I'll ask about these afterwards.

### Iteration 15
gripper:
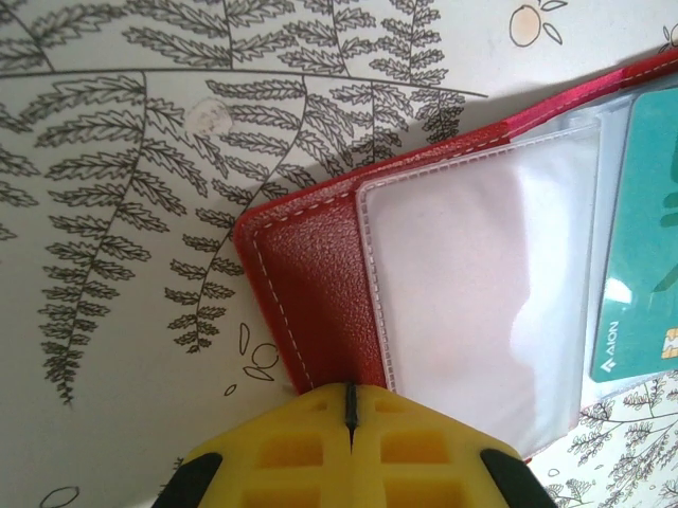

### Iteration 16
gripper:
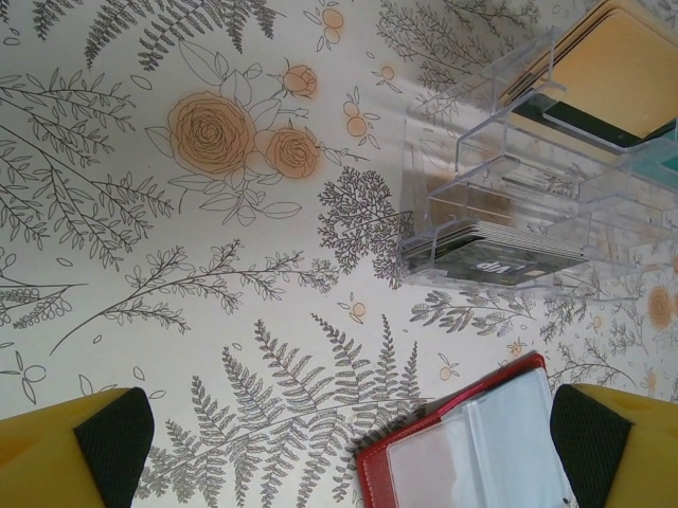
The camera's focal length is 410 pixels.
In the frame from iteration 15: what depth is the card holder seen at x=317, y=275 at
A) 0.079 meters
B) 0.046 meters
A) 0.079 meters
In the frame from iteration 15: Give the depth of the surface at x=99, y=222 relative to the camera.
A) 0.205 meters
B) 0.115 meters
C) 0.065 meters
C) 0.065 meters
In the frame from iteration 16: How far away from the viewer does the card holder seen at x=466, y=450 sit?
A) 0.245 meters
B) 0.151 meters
A) 0.245 meters
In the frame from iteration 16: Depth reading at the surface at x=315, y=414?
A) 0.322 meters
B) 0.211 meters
B) 0.211 meters
